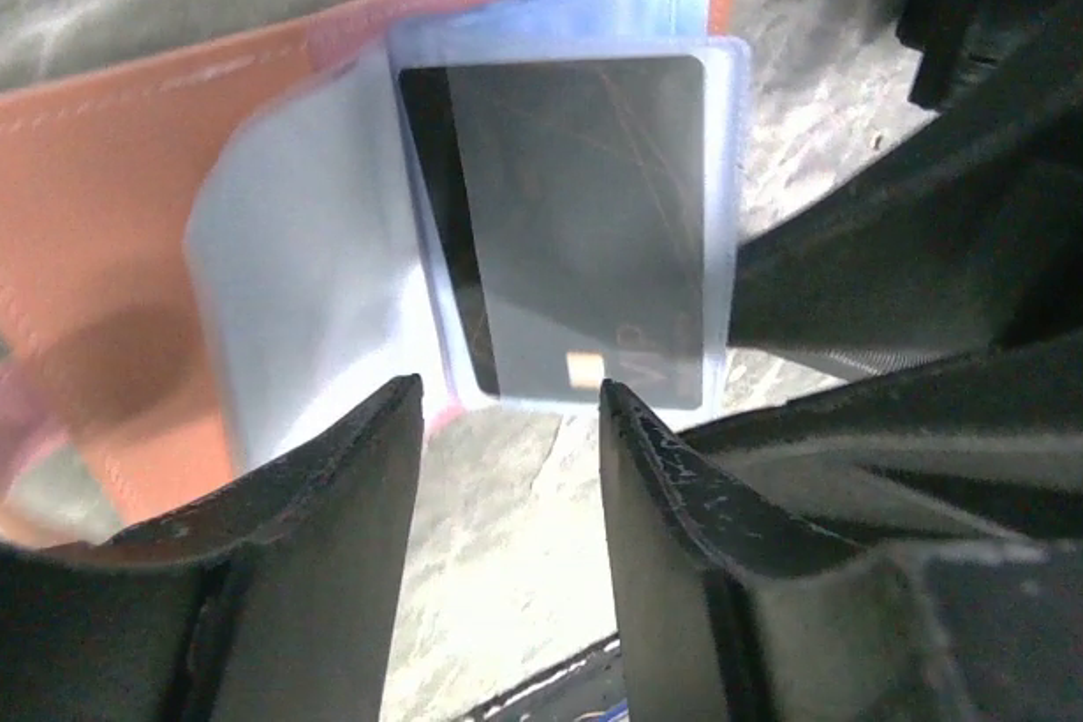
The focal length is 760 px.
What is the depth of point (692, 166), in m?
0.14
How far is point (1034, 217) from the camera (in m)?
0.13
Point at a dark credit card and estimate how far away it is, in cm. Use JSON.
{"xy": [560, 141], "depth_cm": 13.9}
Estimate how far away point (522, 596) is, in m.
0.27
